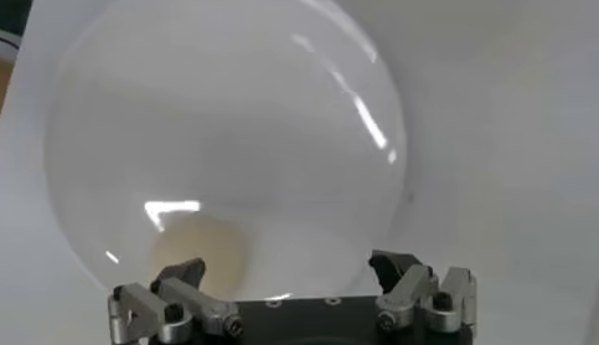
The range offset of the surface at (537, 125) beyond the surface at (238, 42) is 54 mm.
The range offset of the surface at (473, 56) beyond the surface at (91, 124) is 61 mm.
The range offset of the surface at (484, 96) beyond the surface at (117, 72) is 63 mm.
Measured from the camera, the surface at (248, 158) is 371 mm away.
